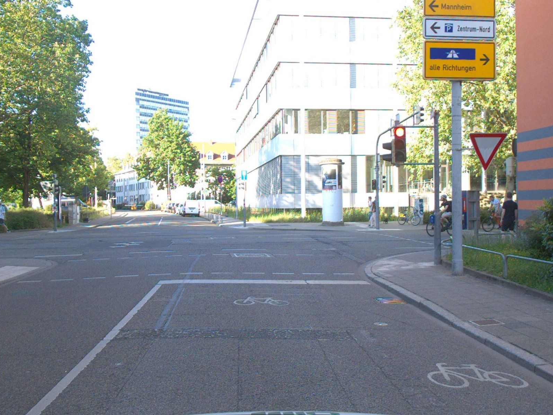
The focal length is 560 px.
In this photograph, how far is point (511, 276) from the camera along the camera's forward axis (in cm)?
1006

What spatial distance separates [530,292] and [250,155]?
63.9 metres

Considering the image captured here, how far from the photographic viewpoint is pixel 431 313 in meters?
8.36

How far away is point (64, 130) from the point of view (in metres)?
37.8

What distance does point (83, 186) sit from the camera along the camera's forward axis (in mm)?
57563

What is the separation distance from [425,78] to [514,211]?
969cm

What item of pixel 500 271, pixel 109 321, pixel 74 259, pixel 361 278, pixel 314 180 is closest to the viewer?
pixel 109 321

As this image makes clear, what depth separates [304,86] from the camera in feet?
142

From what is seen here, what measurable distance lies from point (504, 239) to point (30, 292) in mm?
12016

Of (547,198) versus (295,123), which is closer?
(547,198)

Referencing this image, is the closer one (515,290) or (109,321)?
(109,321)

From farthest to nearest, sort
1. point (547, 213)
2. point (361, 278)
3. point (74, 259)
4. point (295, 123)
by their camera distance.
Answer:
point (295, 123), point (74, 259), point (361, 278), point (547, 213)

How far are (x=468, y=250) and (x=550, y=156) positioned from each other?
201 inches

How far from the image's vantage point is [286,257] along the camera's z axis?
52.0 feet

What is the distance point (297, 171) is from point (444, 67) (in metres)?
36.1

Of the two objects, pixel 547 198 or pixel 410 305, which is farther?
pixel 547 198

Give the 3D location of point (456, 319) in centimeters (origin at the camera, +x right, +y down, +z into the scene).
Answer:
(248, 146, 775)

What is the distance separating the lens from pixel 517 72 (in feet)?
57.0

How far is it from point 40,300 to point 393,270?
24.8 ft

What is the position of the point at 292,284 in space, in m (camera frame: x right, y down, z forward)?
(0.33, 1.45, 11.08)

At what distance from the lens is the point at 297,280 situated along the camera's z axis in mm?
11565

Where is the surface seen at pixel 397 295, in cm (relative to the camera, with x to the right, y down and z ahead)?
(216, 149, 1002)

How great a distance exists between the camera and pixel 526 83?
55.7 feet
